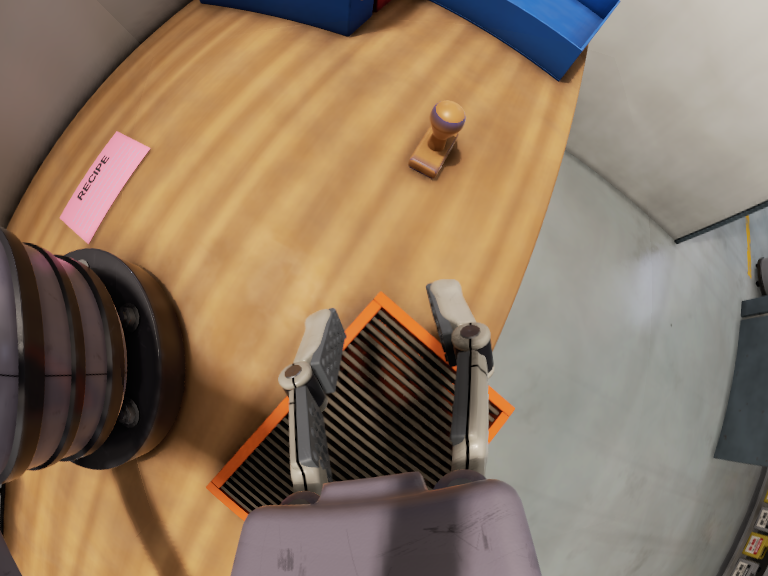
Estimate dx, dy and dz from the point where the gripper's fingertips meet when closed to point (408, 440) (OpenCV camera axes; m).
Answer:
(0.019, 0.102, 0.118)

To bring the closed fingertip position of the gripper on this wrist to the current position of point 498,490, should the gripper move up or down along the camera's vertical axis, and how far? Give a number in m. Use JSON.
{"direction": "down", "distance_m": 0.017}

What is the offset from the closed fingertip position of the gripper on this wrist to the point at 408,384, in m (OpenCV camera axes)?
(0.019, 0.058, 0.127)

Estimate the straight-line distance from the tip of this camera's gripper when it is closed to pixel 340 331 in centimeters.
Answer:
2.2

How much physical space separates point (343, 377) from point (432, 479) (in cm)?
11.1

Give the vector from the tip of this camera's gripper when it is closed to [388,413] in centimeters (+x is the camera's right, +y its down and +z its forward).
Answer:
(0.3, 8.0, 12.1)

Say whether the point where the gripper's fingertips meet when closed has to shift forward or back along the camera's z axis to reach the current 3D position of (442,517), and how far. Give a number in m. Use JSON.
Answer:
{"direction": "back", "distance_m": 0.083}

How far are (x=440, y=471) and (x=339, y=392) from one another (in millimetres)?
113

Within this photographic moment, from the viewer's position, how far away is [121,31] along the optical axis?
287 mm

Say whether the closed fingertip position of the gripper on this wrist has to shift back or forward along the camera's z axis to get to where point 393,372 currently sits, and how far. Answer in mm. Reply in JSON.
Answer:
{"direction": "forward", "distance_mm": 127}

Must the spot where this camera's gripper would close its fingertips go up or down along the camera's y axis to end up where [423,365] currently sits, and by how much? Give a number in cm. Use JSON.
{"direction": "down", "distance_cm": 4.5}

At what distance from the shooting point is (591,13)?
45.5 cm

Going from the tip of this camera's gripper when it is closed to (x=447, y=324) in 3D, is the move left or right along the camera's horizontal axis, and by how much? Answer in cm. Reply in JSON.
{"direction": "right", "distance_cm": 2.0}

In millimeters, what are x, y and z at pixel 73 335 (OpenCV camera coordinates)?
(-187, 29, 144)

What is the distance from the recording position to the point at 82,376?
0.15 m

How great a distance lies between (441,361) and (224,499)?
21.4 centimetres

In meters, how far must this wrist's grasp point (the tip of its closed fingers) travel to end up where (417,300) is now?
0.17

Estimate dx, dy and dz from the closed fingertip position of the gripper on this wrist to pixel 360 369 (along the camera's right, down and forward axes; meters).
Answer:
(-0.018, 0.045, 0.125)

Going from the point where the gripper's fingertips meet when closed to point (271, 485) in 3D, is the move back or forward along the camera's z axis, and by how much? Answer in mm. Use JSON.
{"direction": "forward", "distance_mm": 105}

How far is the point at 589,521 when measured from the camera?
3.624 ft
